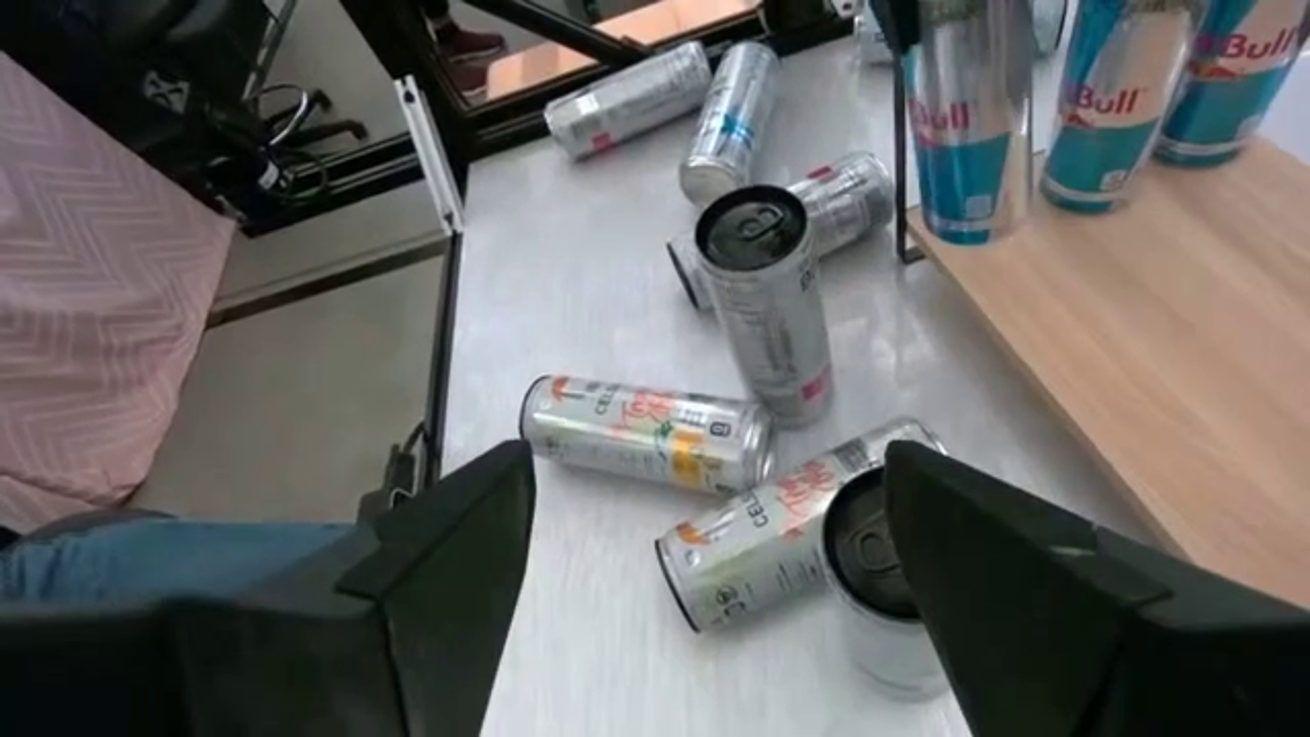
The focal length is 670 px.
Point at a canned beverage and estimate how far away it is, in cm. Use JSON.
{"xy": [647, 93], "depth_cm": 59.7}
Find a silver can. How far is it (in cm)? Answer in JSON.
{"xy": [744, 91], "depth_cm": 54.2}
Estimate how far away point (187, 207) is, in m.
2.154
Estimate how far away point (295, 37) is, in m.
2.791
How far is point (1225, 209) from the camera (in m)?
0.371
